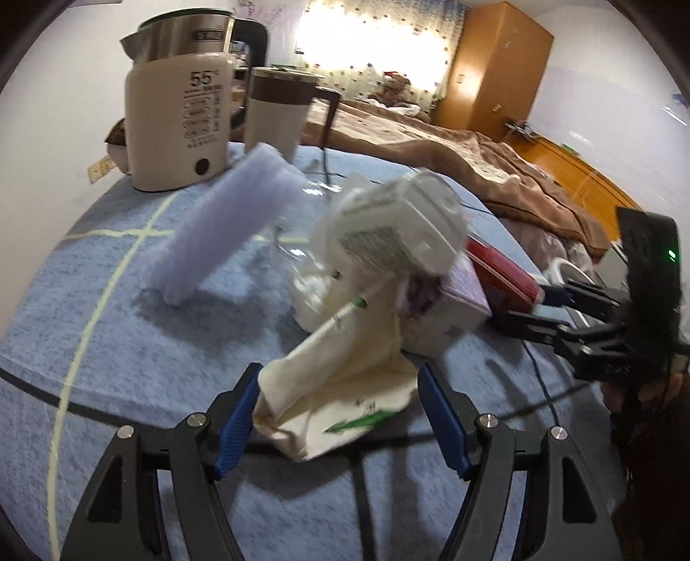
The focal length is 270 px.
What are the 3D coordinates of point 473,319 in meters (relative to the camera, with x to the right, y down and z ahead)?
(0.069, 0.012, 0.127)

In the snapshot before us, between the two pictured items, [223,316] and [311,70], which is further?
[311,70]

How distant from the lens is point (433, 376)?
100 millimetres

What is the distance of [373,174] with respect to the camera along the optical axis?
1.150 ft

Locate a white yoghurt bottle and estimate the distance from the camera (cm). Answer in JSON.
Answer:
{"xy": [401, 229], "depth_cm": 9.9}

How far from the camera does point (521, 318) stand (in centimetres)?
15.0

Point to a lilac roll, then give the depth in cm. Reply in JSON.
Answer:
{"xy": [229, 229], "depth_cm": 12.1}

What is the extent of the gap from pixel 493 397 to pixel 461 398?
8.7 centimetres

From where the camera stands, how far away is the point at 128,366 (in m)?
0.11

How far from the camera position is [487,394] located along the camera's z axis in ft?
0.48

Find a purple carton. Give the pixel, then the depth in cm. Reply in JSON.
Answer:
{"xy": [457, 298], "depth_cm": 12.2}

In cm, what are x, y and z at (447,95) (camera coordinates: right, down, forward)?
(101.7, -193.2, 184.1)

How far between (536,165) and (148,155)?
6.971 feet

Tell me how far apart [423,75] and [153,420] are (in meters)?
2.96

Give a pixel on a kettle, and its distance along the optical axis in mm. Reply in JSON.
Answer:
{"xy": [181, 117], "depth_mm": 188}

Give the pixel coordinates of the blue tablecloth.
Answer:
[86, 302]

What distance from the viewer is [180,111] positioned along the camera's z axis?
0.599 ft

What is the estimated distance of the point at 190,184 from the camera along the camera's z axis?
0.25m

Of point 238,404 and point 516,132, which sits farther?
point 516,132

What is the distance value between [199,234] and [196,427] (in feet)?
0.31

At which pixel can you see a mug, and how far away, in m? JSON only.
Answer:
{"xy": [280, 108], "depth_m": 0.247}

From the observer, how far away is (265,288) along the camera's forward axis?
16.9cm

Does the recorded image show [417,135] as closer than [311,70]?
Yes
